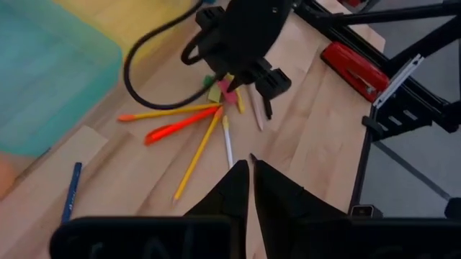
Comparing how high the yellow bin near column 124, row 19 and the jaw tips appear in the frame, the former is higher.
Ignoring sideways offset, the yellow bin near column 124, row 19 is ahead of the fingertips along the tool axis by 368 mm.
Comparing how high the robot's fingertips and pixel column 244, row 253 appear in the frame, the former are higher.
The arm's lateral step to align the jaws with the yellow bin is 208 mm to the left.
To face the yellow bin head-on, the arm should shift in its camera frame up.
